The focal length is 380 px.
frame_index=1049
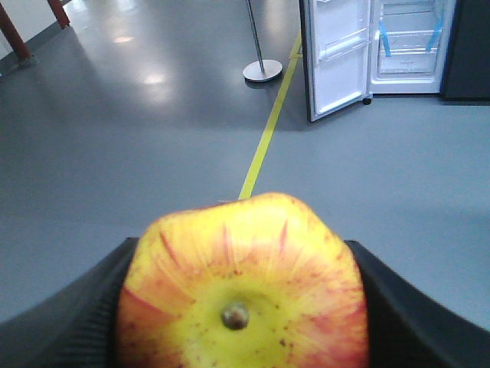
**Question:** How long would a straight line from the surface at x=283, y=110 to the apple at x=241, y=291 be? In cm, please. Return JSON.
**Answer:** {"value_cm": 220}

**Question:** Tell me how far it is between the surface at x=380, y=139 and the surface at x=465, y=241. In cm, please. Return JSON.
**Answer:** {"value_cm": 67}

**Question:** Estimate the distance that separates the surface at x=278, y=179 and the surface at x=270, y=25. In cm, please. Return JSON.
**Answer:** {"value_cm": 191}

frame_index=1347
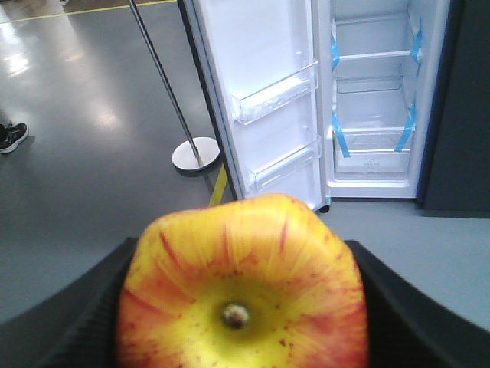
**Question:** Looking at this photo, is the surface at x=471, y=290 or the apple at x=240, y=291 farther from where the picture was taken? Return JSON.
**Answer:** {"value": "surface at x=471, y=290"}

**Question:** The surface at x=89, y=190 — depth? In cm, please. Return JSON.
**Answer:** {"value_cm": 206}

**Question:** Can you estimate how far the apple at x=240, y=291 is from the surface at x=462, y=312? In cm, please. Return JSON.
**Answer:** {"value_cm": 140}

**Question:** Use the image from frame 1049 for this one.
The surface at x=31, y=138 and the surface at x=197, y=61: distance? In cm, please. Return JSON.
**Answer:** {"value_cm": 130}

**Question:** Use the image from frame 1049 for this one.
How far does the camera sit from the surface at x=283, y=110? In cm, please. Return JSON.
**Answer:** {"value_cm": 225}

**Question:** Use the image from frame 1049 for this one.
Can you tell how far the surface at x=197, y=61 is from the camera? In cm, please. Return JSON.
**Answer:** {"value_cm": 297}

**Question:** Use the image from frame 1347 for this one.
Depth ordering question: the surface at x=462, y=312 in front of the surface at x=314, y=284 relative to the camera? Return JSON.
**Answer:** {"value": false}

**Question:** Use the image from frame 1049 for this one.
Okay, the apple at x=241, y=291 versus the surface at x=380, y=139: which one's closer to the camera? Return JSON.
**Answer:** {"value": "apple at x=241, y=291"}

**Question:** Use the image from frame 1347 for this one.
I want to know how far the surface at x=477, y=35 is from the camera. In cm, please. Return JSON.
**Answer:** {"value_cm": 103}

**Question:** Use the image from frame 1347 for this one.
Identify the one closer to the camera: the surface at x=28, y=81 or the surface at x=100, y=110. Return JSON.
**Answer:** {"value": "surface at x=100, y=110"}

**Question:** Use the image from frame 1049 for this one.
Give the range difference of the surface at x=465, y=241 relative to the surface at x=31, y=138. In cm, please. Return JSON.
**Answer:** {"value_cm": -112}

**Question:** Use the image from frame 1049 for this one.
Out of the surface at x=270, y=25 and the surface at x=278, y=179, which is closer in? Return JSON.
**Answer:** {"value": "surface at x=278, y=179"}

